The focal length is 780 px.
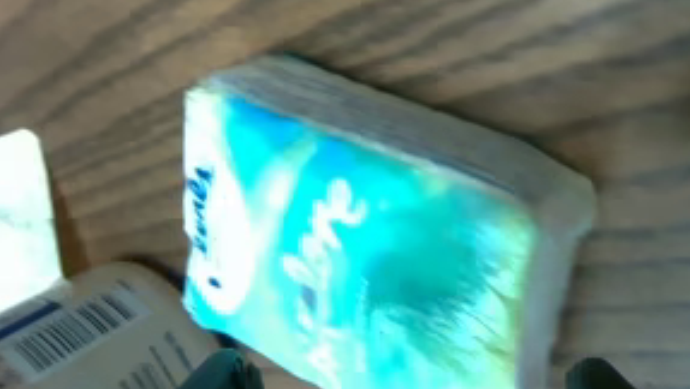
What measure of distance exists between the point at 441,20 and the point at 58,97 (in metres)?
0.126

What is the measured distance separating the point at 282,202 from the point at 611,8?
0.201 ft

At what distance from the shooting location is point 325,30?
0.149 m

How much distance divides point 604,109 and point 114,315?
0.423 ft

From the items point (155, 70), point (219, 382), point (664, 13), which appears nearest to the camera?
point (219, 382)

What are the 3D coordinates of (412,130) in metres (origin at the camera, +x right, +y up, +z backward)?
(0.011, 0.011, -0.127)

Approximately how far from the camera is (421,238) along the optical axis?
11.7 centimetres

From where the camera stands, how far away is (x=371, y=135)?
0.123 metres

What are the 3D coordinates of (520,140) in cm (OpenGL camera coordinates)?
(3.0, 0.9, -12.9)

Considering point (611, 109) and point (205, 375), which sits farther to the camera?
point (611, 109)

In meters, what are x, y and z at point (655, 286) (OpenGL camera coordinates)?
(0.051, -0.015, -0.125)

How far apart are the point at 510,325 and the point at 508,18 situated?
0.049 metres

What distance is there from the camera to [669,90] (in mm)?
111

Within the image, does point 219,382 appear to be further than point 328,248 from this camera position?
No

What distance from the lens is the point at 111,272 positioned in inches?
8.33

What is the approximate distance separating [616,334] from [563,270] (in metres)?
0.021

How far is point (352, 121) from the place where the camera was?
128 mm

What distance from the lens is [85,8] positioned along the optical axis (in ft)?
0.641

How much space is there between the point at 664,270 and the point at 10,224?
0.182 m

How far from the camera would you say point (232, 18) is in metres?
0.164

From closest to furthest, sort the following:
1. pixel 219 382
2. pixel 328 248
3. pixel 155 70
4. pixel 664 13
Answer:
pixel 219 382 → pixel 664 13 → pixel 328 248 → pixel 155 70

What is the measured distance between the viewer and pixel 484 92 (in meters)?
0.132

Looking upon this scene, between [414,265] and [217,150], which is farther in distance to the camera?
[217,150]
